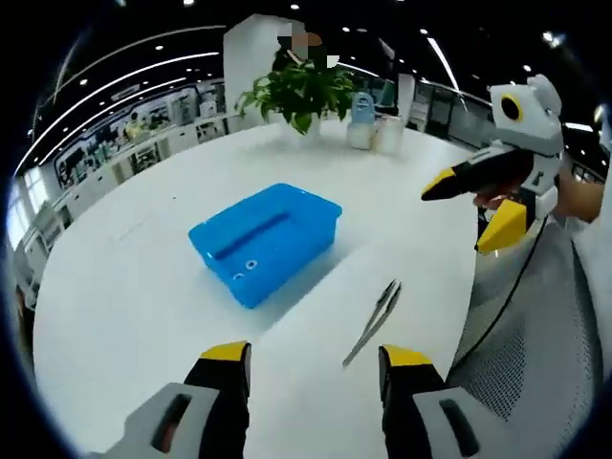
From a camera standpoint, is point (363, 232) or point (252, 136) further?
point (252, 136)

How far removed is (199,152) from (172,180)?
0.282 meters

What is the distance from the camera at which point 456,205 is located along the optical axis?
0.400m

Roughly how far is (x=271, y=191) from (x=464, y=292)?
32.2cm

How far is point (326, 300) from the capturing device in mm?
219

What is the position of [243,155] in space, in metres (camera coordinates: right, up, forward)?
(-0.241, 0.300, 0.588)

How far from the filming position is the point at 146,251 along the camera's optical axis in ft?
0.857

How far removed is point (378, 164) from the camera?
53.7 centimetres

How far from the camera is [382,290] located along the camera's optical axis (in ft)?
0.753

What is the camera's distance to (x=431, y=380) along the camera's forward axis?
0.062m

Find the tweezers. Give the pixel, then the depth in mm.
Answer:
(375, 320), 200 mm

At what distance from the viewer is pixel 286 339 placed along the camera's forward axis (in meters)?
0.185

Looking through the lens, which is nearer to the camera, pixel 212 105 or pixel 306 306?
pixel 306 306

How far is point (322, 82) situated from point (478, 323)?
2.201ft

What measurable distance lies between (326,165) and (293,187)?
0.260m

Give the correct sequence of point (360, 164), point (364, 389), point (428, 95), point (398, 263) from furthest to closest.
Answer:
point (428, 95)
point (360, 164)
point (398, 263)
point (364, 389)

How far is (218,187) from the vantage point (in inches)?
16.45

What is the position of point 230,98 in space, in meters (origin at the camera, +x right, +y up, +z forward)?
(-1.318, 2.273, 2.293)
